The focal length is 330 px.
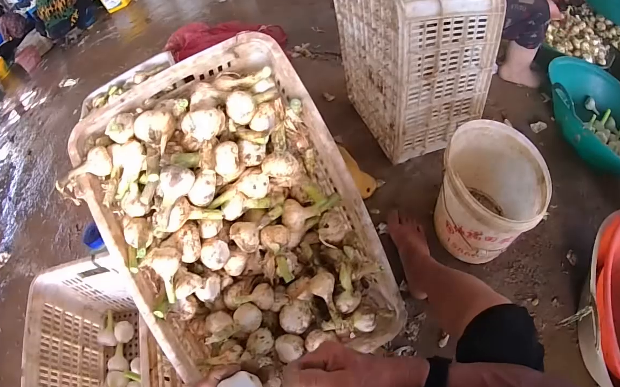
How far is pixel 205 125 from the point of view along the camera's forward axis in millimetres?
424

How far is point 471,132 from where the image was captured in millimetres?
724

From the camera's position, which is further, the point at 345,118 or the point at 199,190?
the point at 345,118

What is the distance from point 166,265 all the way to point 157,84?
269mm

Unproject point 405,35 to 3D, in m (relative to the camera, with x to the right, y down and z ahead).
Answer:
(0.201, -0.325, 0.603)

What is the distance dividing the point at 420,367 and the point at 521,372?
0.383 ft

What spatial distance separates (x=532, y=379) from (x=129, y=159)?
0.576m

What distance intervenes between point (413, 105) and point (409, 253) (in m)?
0.361

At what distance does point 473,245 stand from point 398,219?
0.709ft

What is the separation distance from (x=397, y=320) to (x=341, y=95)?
90.8 cm

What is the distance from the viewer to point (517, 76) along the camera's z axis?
1.136m

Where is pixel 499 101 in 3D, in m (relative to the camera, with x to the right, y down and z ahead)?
(0.763, -0.385, 1.132)

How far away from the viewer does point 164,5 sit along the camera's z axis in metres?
2.759

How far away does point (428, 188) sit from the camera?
924mm

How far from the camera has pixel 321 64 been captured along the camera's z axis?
1.382 metres

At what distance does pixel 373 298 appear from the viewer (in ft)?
1.813

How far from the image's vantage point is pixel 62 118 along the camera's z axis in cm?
155.4

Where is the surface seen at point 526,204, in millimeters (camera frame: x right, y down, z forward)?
(559, 5, 720)

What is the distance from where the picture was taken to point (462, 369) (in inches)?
10.86

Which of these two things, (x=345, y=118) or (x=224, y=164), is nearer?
(x=224, y=164)
